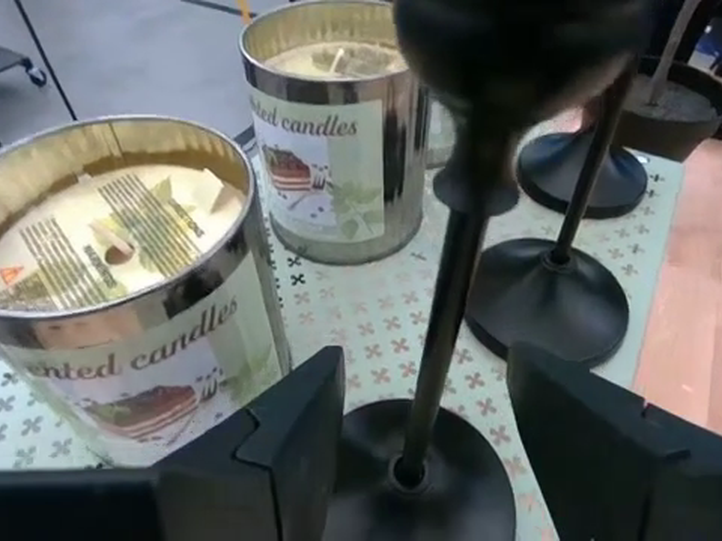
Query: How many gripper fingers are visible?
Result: There are two gripper fingers visible.
Query: How big is the depth gap between the spot at (635, 343) and the spot at (179, 244) in centimetres? A rough figure will do. Tell me briefly.
Result: 7 cm.
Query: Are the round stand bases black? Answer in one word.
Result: Yes
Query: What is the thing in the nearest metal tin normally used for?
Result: Giving light and a pleasant scent
